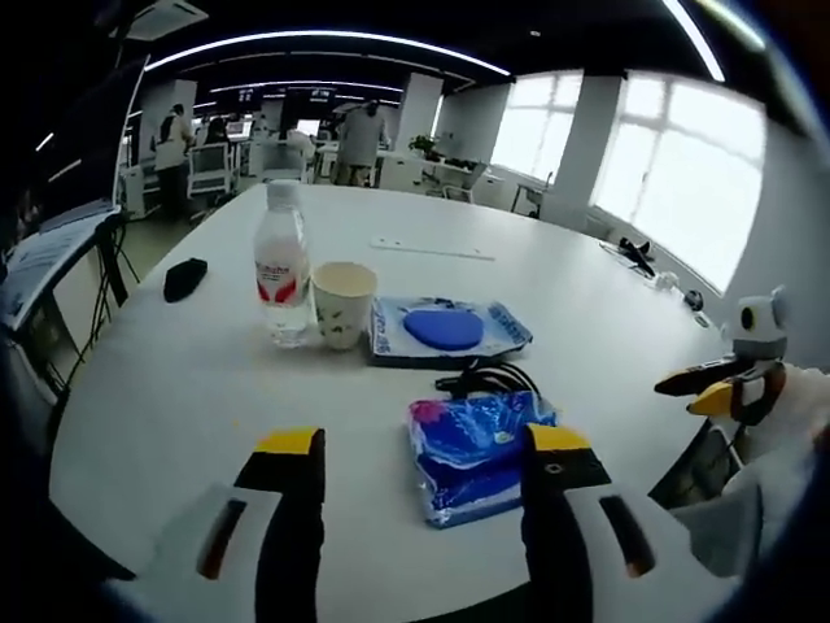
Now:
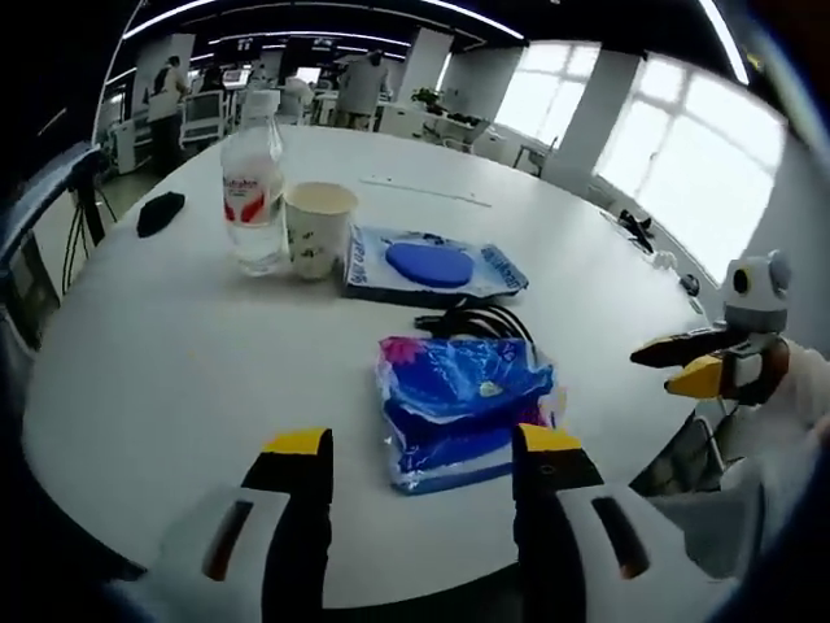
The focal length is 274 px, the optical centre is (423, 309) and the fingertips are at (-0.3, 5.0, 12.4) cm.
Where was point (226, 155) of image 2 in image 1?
[257, 240]
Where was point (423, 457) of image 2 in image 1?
[452, 496]
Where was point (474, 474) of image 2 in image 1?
[493, 507]
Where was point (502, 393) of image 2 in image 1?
[514, 440]
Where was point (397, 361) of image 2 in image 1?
[424, 421]
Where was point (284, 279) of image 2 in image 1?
[315, 350]
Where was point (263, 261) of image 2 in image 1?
[295, 334]
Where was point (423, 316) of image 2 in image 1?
[442, 378]
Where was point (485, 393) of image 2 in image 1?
[500, 441]
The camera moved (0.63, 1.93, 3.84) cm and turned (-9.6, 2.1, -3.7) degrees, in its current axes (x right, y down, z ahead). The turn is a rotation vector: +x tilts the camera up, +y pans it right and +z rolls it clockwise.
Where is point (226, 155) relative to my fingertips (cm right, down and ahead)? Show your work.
Same point in image 1: (257, 240)
Lens distortion: too large to triangulate
Depth by eye: about 14.7 cm
Right of the camera: about -15.5 cm
Down from the camera: about -12.1 cm
From the fingertips = (right, down, depth) - fingertips = (-15.5, -12.1, 14.7) - (-0.3, 5.0, 12.4) = (-15.2, -17.1, 2.3) cm
Between the fingers? no
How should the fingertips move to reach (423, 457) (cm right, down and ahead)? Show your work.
Same point in image 1: (452, 496)
Lens distortion: too large to triangulate
Depth by eye: about 15.3 cm
Right of the camera: about 0.0 cm
Down from the camera: about 9.2 cm
From the fingertips = (right, down, depth) - fingertips = (0.0, 9.2, 15.3) - (-0.3, 5.0, 12.4) = (0.3, 4.2, 2.9) cm
Between the fingers? no
